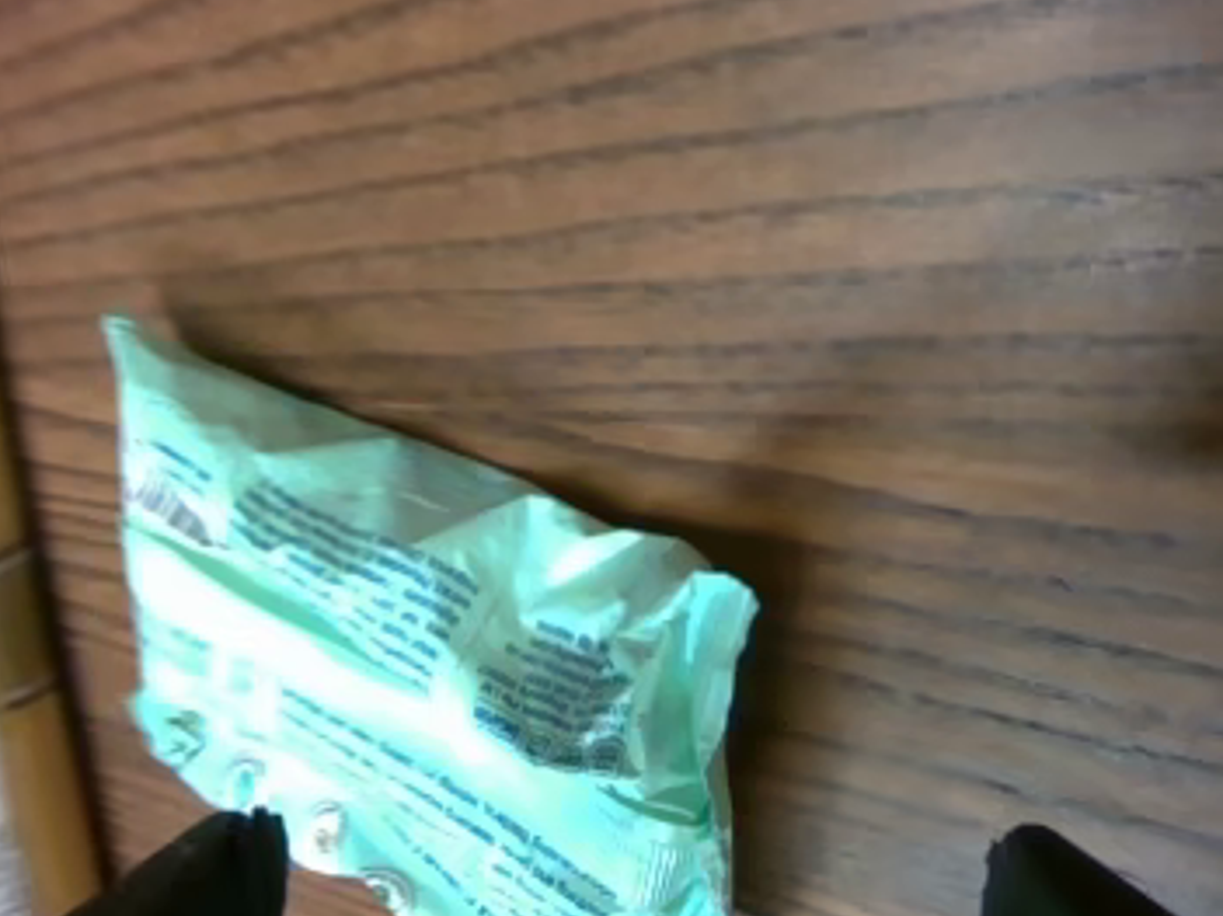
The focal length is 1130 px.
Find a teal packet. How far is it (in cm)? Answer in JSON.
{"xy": [440, 656], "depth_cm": 14.7}
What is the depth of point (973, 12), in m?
0.119
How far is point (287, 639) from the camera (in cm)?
16.2
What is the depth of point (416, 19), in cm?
15.1
